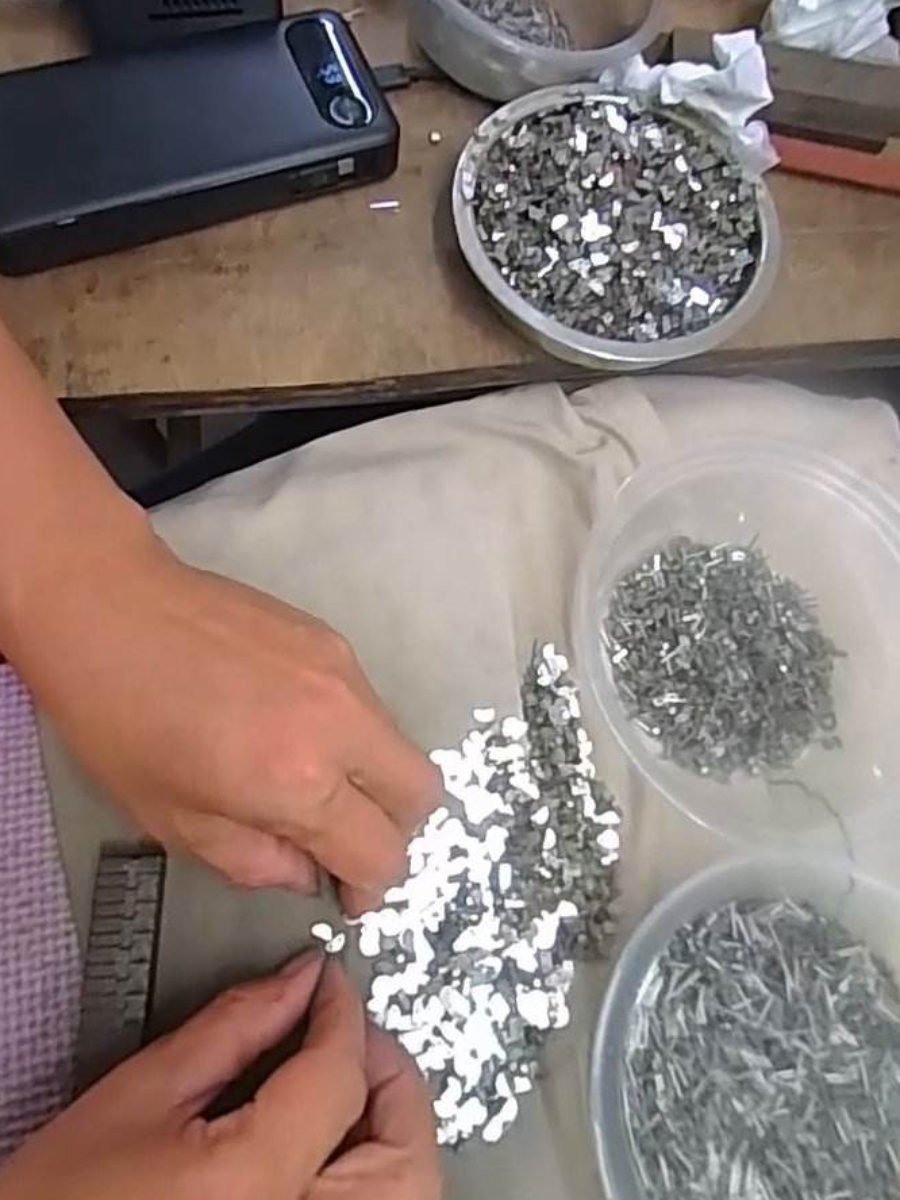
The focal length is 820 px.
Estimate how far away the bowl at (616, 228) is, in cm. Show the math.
Edges: (453, 228), (779, 228)
Physical span ≈ 12.6 cm
Span in pixels = 779 − 453 = 326 px
Depth = focal length × physical span / span in pixels = 820 × 12.6 / 326 = 31.7 cm
